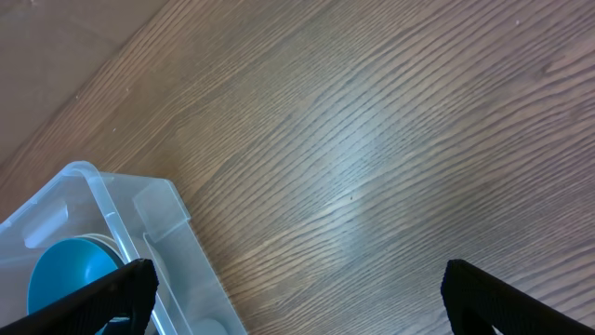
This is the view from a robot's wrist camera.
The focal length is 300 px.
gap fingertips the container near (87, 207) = 37 cm
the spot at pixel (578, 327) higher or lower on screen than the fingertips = lower
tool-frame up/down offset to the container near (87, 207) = down by 13 cm
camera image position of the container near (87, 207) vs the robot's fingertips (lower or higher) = higher
